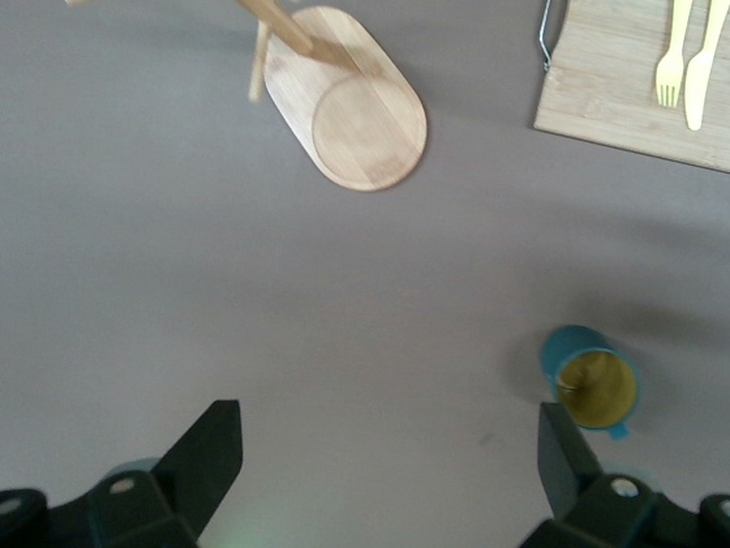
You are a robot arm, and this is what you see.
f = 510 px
Q1. am i left of the cup
A1. Yes

Q2. After going 0.22 m forward, am I still short of the cup?
A2. Yes

